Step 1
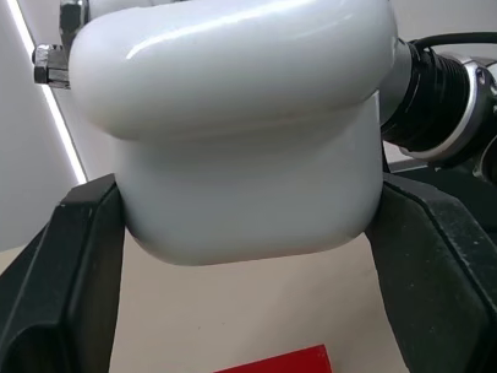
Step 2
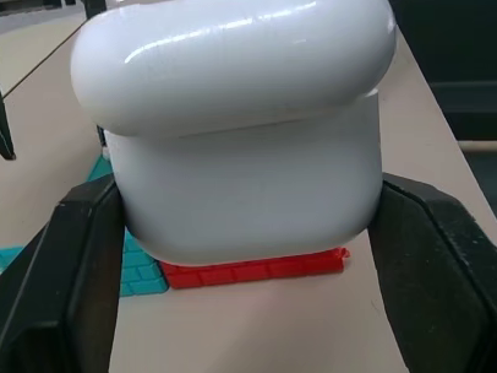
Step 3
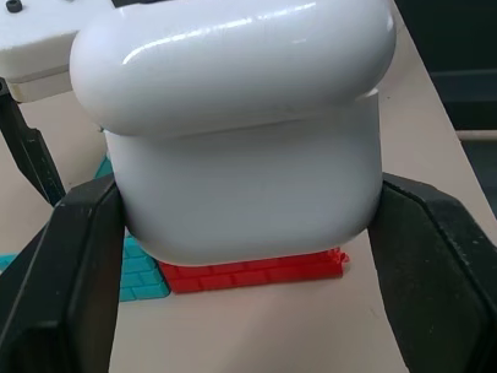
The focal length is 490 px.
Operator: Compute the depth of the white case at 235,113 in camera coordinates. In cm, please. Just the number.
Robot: 7.4
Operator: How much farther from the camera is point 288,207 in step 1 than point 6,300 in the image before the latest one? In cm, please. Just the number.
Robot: 2.9
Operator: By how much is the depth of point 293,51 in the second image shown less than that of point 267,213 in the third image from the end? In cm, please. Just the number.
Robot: 2.1
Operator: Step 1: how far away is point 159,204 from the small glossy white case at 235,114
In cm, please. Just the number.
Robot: 2.5
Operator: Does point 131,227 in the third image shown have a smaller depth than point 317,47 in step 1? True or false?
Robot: False.
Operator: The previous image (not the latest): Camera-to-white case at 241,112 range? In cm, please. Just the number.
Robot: 7.4
